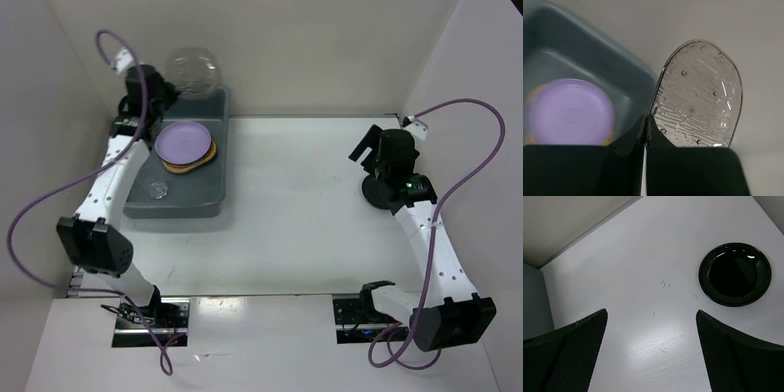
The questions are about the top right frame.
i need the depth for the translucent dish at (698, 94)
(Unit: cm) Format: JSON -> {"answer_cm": 18.8}
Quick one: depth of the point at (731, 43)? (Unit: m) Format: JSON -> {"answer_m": 0.346}
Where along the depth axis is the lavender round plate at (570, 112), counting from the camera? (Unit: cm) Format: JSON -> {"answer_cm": 41.2}
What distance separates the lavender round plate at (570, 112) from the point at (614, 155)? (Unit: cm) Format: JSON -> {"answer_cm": 42.4}
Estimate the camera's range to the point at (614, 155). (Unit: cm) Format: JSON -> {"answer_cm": 4.1}
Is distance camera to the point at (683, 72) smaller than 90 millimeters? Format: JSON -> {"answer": false}
